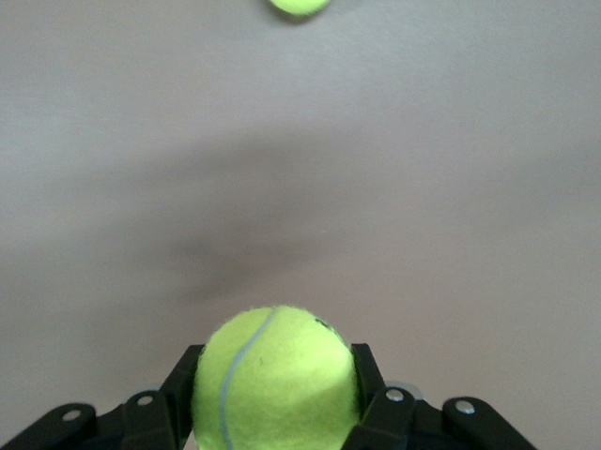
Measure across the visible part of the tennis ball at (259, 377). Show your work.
Physical size ≈ 5.7 cm
Edges: (195, 377), (355, 377)
Apparent size = 355 - 195 = 160 px
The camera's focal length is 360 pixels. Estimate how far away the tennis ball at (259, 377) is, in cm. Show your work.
Depth = focal length × physical size / apparent size = 360 × 5.7 / 160 = 12.8 cm
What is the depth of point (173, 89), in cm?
33.8
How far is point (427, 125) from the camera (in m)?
0.350
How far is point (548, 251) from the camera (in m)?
0.398
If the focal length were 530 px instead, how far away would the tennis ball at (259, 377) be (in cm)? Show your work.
Depth = focal length × physical size / apparent size = 530 × 5.7 / 160 = 18.9 cm
